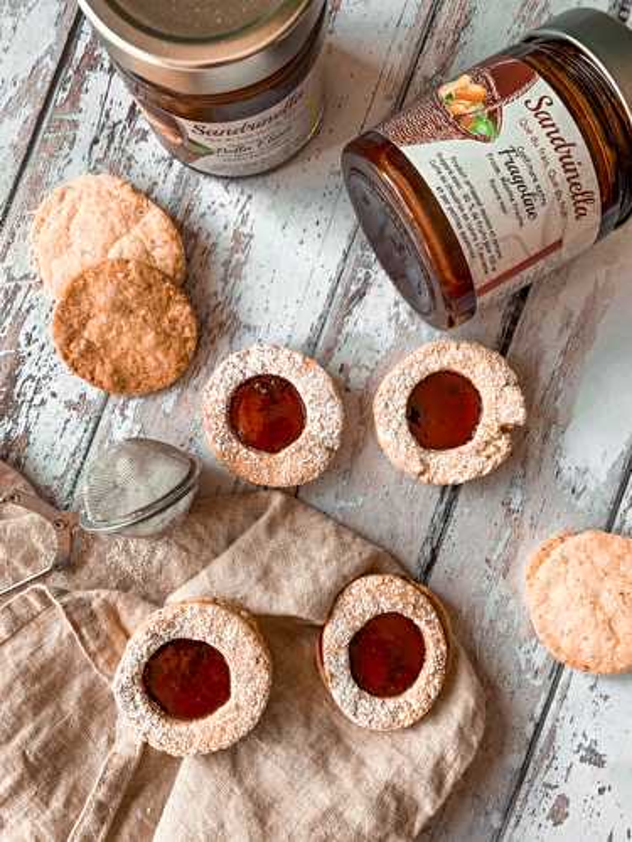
distance from camera to the linzer cookie with jam located at x=194, y=677 - 60.1 cm
depth of the round plain cookie located at x=101, y=231 - 61.8 cm
point x=257, y=206 distance from lens - 63.1 cm
